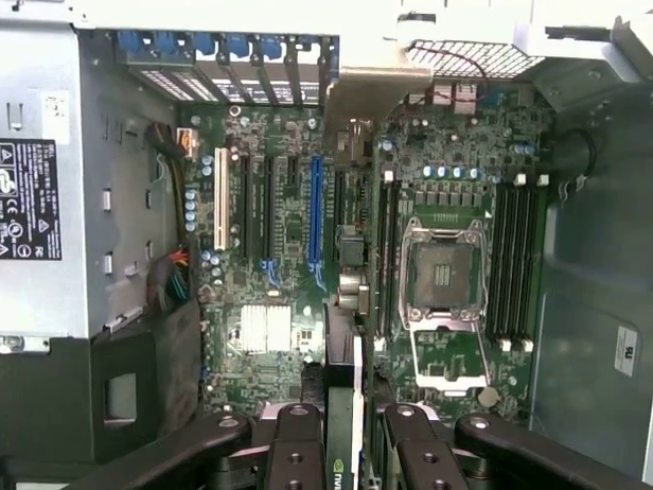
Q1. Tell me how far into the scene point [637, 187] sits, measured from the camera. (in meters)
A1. Looks like 0.266 m.

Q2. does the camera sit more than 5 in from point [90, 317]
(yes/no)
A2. Yes

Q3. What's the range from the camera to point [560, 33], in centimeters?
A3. Maybe 23.0 cm.

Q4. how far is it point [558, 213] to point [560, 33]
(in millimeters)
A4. I get 175 mm.

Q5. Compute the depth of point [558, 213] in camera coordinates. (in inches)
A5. That's 14.2 in.

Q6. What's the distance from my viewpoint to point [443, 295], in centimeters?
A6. Point [443, 295] sits about 37.7 cm away.

